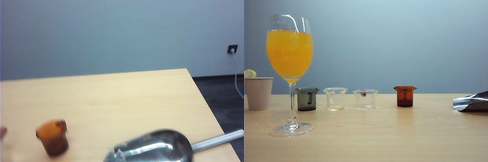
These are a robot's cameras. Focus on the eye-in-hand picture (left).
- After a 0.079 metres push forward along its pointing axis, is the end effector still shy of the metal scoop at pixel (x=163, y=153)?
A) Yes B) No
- A
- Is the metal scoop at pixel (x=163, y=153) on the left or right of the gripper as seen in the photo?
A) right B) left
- A
